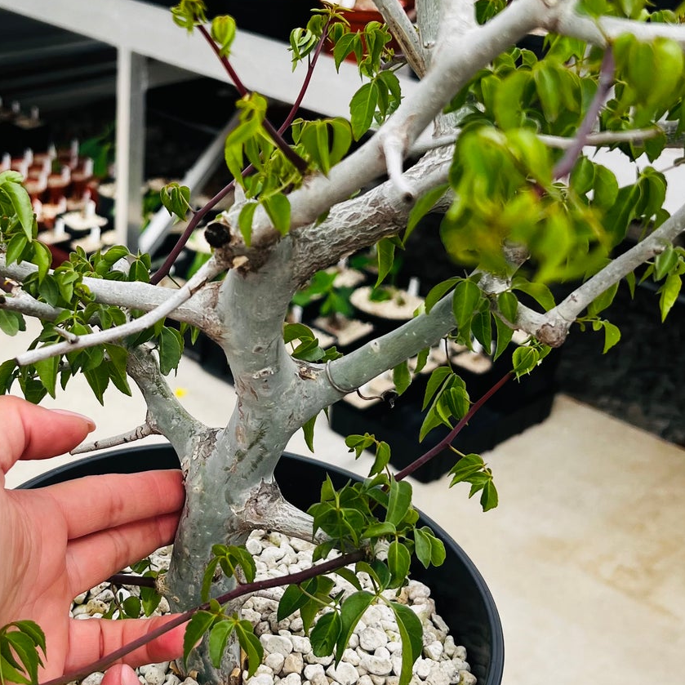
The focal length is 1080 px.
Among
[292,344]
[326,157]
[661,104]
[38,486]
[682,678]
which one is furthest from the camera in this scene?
[682,678]

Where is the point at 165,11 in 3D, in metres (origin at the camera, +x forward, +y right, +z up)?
(2.21, -0.37, 0.69)

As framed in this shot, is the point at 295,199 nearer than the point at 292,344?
Yes

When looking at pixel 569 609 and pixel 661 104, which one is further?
pixel 569 609

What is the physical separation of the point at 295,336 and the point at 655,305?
7.19 feet

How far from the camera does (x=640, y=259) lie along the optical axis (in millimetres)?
717

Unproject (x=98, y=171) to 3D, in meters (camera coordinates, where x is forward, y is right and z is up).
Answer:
(3.06, -0.70, 0.49)

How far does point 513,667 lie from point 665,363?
1.21 meters

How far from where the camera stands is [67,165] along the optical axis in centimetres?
299

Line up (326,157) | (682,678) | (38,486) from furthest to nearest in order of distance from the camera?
1. (682,678)
2. (38,486)
3. (326,157)

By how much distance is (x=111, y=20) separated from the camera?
2318mm

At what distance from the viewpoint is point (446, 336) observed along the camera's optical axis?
2.81 feet

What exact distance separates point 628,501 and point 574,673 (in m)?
0.52

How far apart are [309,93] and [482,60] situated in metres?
1.55

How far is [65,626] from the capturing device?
921mm

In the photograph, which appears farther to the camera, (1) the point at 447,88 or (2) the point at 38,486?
(2) the point at 38,486

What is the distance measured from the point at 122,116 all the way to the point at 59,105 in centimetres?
180

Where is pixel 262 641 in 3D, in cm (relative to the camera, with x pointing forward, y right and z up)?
(107, -8, -30)

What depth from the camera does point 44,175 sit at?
285 cm

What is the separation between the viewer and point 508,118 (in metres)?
0.44

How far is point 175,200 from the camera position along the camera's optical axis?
0.90 meters

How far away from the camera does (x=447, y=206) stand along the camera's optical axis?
0.87 meters

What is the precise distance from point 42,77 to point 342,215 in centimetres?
365
